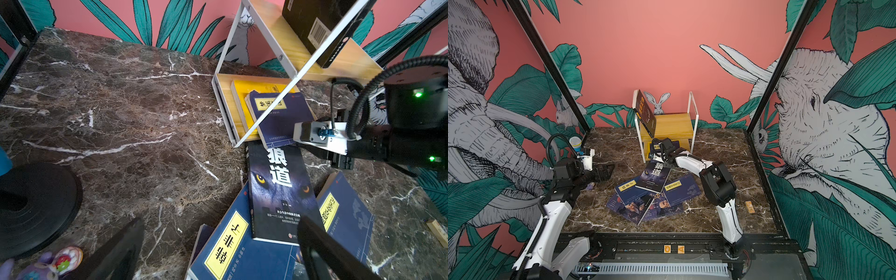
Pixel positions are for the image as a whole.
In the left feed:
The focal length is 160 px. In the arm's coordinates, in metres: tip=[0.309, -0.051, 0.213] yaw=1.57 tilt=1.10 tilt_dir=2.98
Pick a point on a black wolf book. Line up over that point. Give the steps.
Black wolf book: pixel (279, 193)
Spot straight below the gripper: (180, 243)
Error right in the picture ≈ 0.182 m
Error up in the picture ≈ 0.077 m
Picture right, in the arm's axes = (cos(yaw), sin(yaw)) = (cos(1.57), sin(1.57)) = (0.001, 1.000)
Picture up, in the arm's axes = (-sin(yaw), cos(yaw)) = (-1.000, 0.001)
Move = error right * picture right + error up * picture up = 0.182 * (0.001, 1.000) + 0.077 * (-1.000, 0.001) = (-0.077, 0.182) m
Goal = tip + move = (0.309, -0.051) + (-0.077, 0.182) = (0.232, 0.131) m
Length of the move = sqrt((-0.077)^2 + 0.182^2) = 0.198 m
Already lined up (within 0.02 m)? 0.198 >= 0.02, so no
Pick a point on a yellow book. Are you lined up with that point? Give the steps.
Yellow book: pixel (254, 87)
Spot straight below the gripper: (180, 243)
Error right in the picture ≈ 0.144 m
Error up in the picture ≈ 0.324 m
Picture right, in the arm's axes = (cos(yaw), sin(yaw)) = (cos(1.57), sin(1.57)) = (0.001, 1.000)
Picture up, in the arm's axes = (-sin(yaw), cos(yaw)) = (-1.000, 0.001)
Move = error right * picture right + error up * picture up = 0.144 * (0.001, 1.000) + 0.324 * (-1.000, 0.001) = (-0.324, 0.144) m
Goal = tip + move = (0.309, -0.051) + (-0.324, 0.144) = (-0.015, 0.093) m
Length of the move = sqrt((-0.324)^2 + 0.144^2) = 0.355 m
Lined up (within 0.02 m)? 0.355 >= 0.02, so no
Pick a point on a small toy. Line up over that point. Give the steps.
Small toy: pixel (61, 262)
Spot straight below the gripper: (180, 243)
Error right in the picture ≈ -0.137 m
Error up in the picture ≈ -0.020 m
Picture right, in the arm's axes = (cos(yaw), sin(yaw)) = (cos(1.57), sin(1.57)) = (0.001, 1.000)
Picture up, in the arm's axes = (-sin(yaw), cos(yaw)) = (-1.000, 0.001)
Move = error right * picture right + error up * picture up = -0.137 * (0.001, 1.000) + (-0.020) * (-1.000, 0.001) = (0.020, -0.137) m
Goal = tip + move = (0.309, -0.051) + (0.020, -0.137) = (0.329, -0.188) m
Length of the move = sqrt(0.020^2 + (-0.137)^2) = 0.138 m
Already lined up (within 0.02 m)? 0.138 >= 0.02, so no
